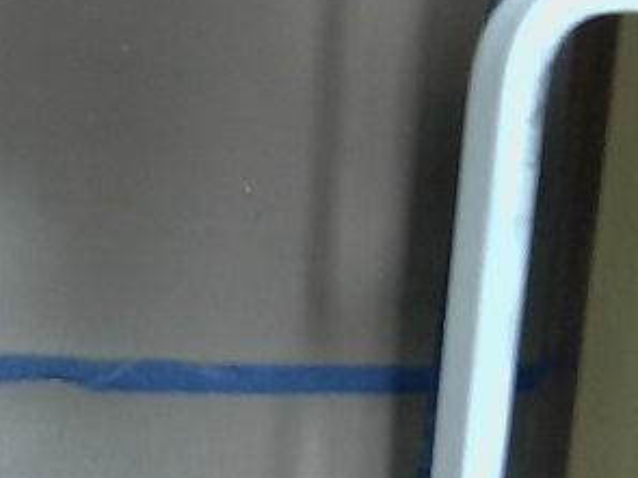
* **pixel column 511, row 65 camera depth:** 199 millimeters
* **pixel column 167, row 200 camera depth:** 305 millimeters
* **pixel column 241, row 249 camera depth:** 317 millimeters
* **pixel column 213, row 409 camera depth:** 327 millimeters
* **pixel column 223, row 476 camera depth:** 335 millimeters
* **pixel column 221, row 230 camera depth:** 313 millimeters
